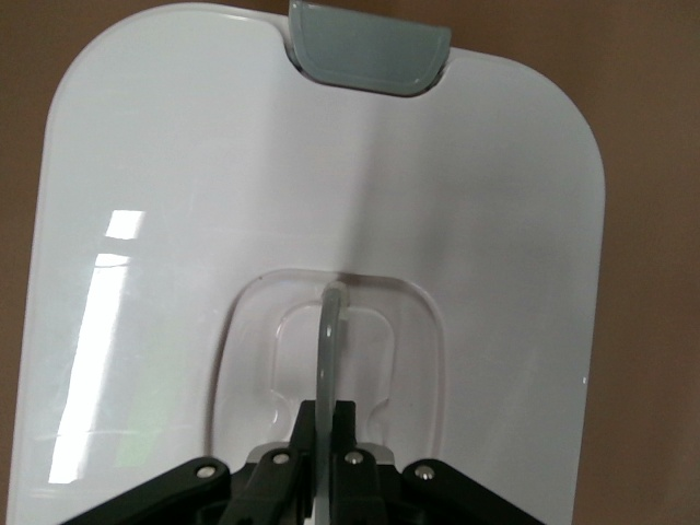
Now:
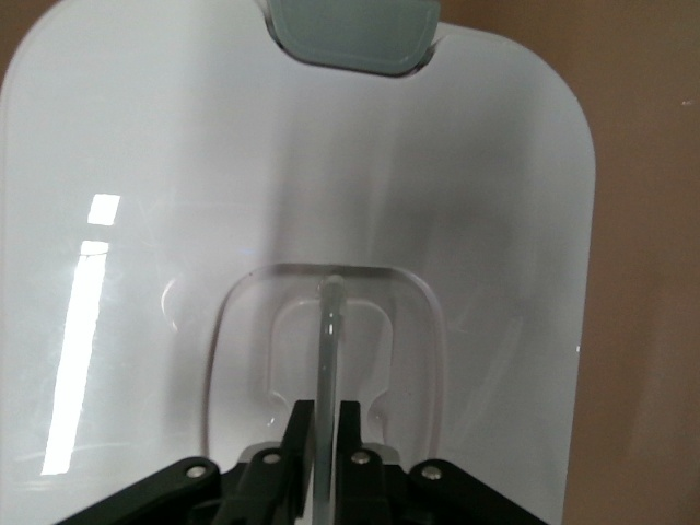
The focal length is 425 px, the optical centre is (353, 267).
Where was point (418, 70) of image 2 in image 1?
[427, 91]
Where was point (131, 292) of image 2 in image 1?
[145, 287]
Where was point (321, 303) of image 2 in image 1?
[322, 307]
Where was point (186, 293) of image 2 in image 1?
[194, 291]
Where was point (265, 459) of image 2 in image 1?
on the gripper
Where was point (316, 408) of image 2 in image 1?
moved
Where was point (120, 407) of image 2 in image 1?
[127, 393]
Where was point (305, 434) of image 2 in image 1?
on the gripper
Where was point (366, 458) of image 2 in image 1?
on the gripper
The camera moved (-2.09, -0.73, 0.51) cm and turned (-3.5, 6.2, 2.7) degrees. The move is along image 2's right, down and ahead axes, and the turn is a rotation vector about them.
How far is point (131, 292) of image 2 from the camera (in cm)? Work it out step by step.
In image 1: (145, 287)
Lens distortion: small
Corrected for the turn = (145, 287) rotated by (3.5, -6.2, -2.7) degrees = (86, 273)
Parallax in x = 86 - 131 = -45 px
Pixels from centre = 86 - 353 = -267 px
Depth = (focal length × move right - pixels from centre × move ahead) / parallax = (425 × (-2.09) - (-267) × 0.51) / (-45) = (-888.25 - (-136.17)) / (-45) = -752.08 / (-45) = 16.7 cm
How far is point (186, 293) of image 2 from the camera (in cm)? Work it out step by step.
In image 1: (194, 291)
Lens distortion: small
Corrected for the turn = (194, 291) rotated by (3.5, -6.2, -2.7) degrees = (140, 274)
Parallax in x = 140 - 186 = -46 px
Pixels from centre = 140 - 353 = -213 px
Depth = (focal length × move right - pixels from centre × move ahead) / parallax = (425 × (-2.09) - (-213) × 0.51) / (-46) = (-888.25 - (-108.63)) / (-46) = -779.62 / (-46) = 16.9 cm
